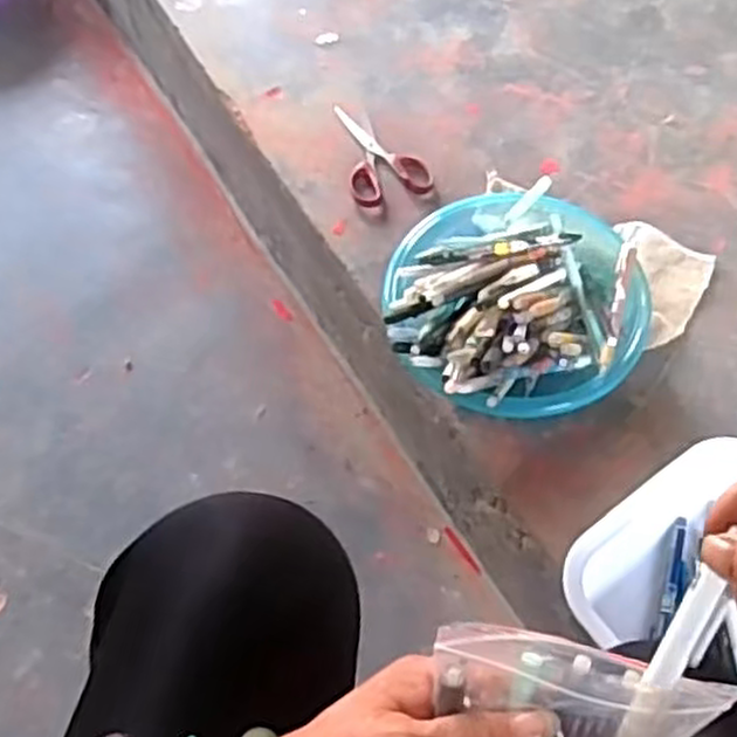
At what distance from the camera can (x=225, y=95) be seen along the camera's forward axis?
3.270ft

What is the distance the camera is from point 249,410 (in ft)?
3.24

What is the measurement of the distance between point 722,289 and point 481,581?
0.38 m

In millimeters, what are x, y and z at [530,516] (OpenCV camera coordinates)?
(137, 125, 738)

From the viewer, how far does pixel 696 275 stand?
2.833 feet

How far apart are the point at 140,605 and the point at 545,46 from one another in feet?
2.80

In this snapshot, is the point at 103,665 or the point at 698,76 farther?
the point at 698,76

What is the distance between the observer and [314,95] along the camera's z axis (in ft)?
3.29

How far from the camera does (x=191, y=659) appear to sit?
398 mm

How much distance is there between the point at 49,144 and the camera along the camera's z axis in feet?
3.97

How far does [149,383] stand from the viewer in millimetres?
998

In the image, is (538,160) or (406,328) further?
(538,160)

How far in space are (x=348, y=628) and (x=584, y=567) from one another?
241 millimetres

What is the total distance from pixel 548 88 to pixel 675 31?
205mm

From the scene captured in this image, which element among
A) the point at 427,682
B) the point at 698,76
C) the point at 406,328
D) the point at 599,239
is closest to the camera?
the point at 427,682

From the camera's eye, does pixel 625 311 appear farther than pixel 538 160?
No

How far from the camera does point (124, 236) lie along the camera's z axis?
1108 mm

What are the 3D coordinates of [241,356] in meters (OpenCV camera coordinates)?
(-0.140, -0.013, 1.021)

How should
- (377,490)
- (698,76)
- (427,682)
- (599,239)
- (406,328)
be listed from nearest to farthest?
(427,682), (406,328), (599,239), (377,490), (698,76)

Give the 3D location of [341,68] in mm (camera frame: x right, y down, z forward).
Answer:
(-28, -339, 1033)

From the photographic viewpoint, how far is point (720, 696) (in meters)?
0.32

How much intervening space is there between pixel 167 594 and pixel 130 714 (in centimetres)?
5.4

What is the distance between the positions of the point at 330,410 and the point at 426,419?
17.5 centimetres
